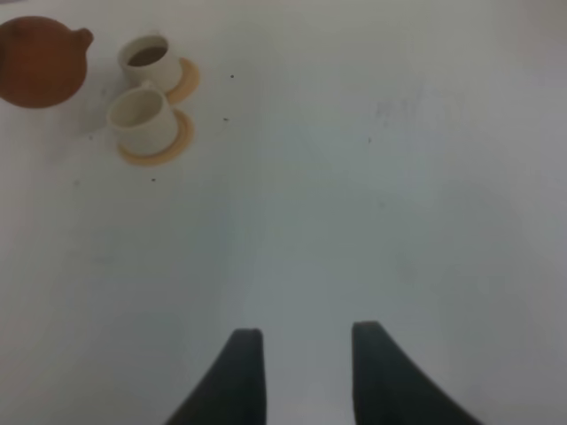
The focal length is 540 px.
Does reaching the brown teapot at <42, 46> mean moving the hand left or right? left
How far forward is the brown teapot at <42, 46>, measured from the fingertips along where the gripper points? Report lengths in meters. 0.281 m
